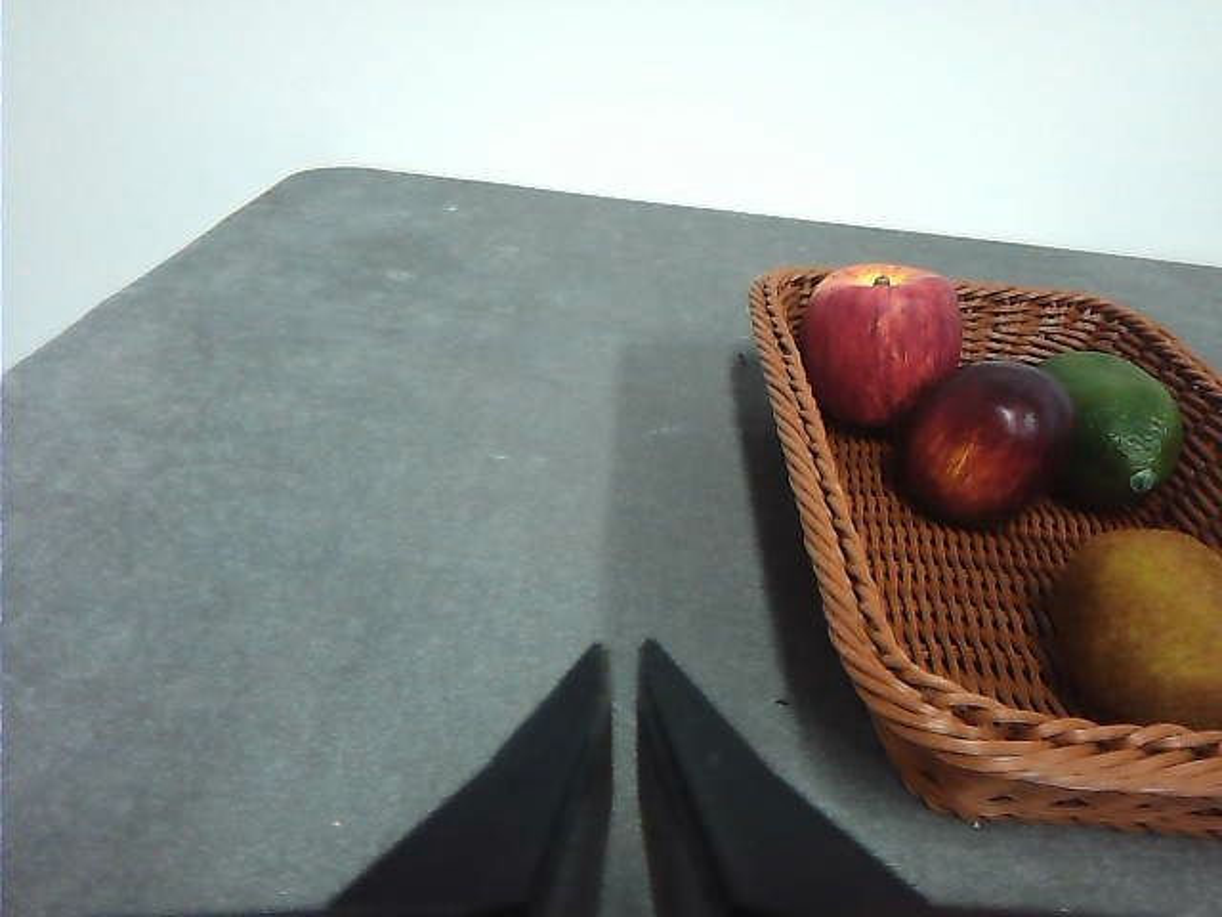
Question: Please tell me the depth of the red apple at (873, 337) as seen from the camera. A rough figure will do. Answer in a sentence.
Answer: The camera is separated from the red apple at (873, 337) by 361 mm.

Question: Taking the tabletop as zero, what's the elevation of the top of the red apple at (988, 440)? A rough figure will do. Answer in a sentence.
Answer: Measured up from the tabletop, the highest point of the red apple at (988, 440) is at 70 mm.

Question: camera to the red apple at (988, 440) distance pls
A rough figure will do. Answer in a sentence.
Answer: From the lens, the red apple at (988, 440) is about 316 mm away.

